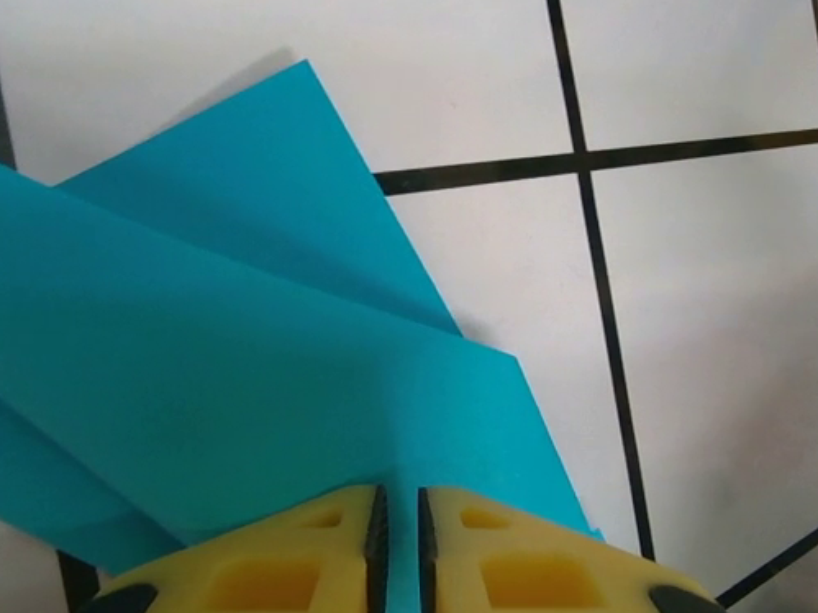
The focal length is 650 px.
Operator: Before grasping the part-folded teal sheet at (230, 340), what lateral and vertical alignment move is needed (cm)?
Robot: Left: 2.1 cm, up: 3.1 cm.
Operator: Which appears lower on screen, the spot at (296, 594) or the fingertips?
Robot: The spot at (296, 594).
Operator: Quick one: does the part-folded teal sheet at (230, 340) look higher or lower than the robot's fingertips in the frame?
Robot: Higher.
